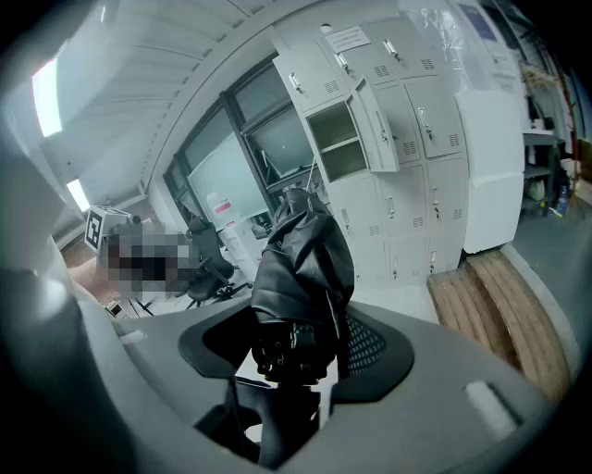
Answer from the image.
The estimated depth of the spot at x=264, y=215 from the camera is 213 cm.
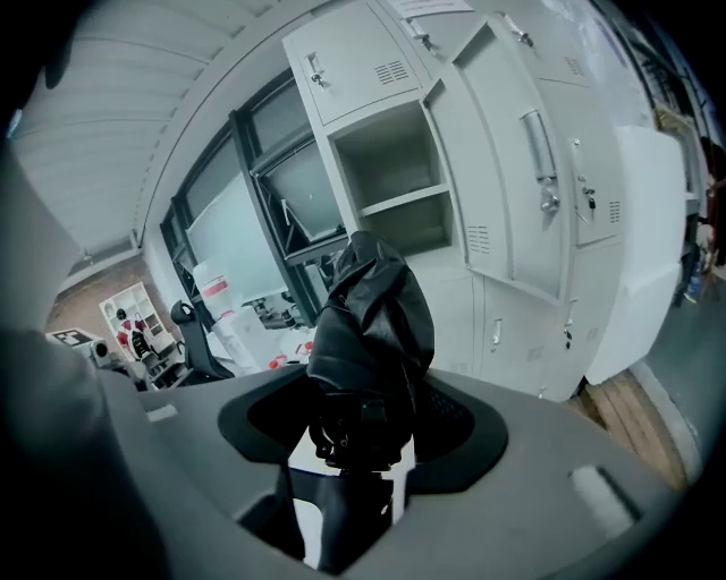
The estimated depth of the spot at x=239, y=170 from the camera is 123 cm.
